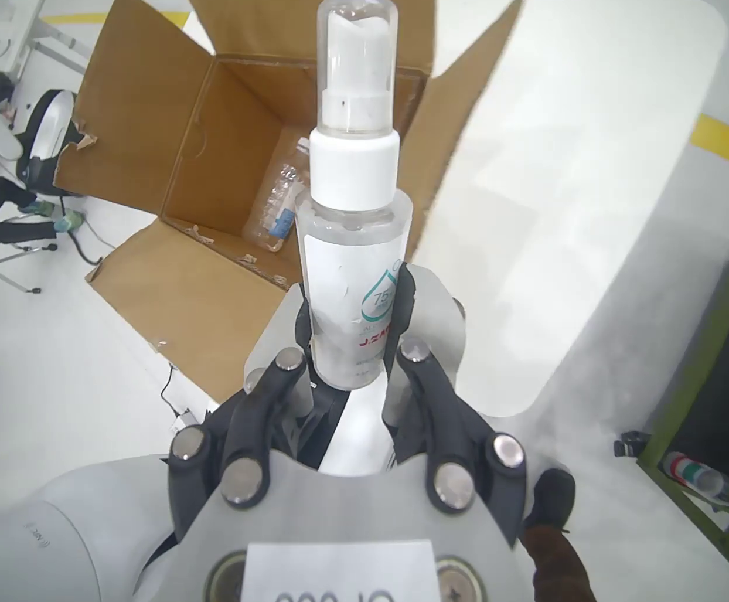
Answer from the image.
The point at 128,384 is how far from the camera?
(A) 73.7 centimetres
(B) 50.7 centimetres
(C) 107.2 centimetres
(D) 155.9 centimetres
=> (D) 155.9 centimetres
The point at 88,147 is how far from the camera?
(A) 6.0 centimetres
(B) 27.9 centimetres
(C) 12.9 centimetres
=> (B) 27.9 centimetres
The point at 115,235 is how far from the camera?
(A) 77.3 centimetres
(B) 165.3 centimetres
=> (B) 165.3 centimetres
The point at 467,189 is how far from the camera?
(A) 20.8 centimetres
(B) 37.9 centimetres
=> (B) 37.9 centimetres
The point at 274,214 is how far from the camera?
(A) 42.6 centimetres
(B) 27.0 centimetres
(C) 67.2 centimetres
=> (A) 42.6 centimetres
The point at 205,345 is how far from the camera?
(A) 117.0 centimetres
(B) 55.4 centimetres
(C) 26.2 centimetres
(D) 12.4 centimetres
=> (C) 26.2 centimetres
